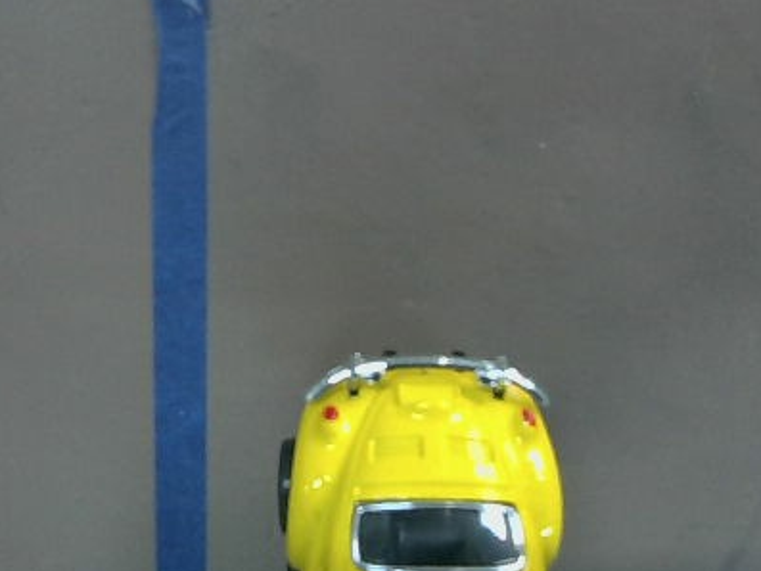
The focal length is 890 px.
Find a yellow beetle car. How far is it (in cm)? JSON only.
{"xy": [420, 504], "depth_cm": 13.7}
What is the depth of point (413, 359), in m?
0.152
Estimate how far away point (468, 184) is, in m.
0.167
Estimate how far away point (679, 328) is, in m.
0.176
